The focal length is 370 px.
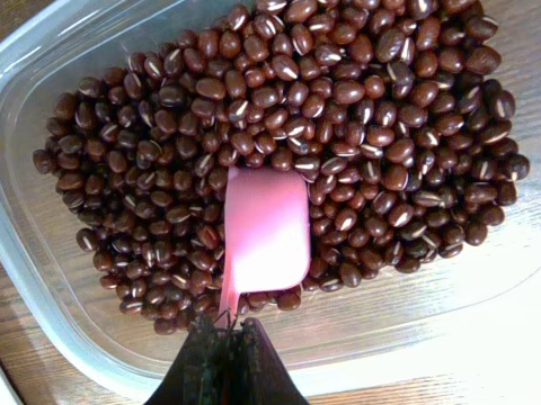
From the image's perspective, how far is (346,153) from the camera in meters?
0.109

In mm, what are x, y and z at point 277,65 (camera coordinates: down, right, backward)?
(-38, 2, -102)

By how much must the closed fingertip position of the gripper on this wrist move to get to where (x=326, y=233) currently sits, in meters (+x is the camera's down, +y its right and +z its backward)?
(-0.025, 0.027, -0.023)

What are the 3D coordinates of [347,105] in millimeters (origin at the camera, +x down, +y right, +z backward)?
(-28, 22, -107)

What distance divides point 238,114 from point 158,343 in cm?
15.0

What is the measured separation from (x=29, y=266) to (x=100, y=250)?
23mm

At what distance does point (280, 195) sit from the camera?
0.356 feet

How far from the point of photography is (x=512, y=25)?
13.7 centimetres

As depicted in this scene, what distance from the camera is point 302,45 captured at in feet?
0.331

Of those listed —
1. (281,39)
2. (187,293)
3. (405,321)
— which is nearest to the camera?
(281,39)

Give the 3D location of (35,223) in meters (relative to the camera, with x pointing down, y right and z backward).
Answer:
(0.011, -0.126, -0.184)

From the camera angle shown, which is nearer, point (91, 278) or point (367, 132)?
point (367, 132)

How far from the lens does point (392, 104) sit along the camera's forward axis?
106 mm

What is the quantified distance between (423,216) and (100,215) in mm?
103

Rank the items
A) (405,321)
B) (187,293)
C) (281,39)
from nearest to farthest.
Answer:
(281,39) < (187,293) < (405,321)

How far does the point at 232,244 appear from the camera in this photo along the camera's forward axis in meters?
0.104

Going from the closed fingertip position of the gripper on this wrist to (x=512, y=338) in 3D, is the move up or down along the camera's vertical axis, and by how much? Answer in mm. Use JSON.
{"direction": "down", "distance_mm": 26}

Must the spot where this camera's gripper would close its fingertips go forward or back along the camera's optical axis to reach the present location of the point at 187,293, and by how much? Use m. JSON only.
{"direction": "forward", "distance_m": 0.028}

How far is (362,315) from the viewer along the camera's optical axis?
179mm

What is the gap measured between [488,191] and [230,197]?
7.3 centimetres

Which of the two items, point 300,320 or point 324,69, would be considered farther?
point 300,320

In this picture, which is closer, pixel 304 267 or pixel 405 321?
pixel 304 267

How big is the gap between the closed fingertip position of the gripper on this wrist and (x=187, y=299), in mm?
35

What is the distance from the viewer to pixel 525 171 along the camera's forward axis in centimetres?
10.6

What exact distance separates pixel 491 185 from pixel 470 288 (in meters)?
0.076

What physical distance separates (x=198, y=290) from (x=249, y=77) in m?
0.070

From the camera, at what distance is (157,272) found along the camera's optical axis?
0.397ft
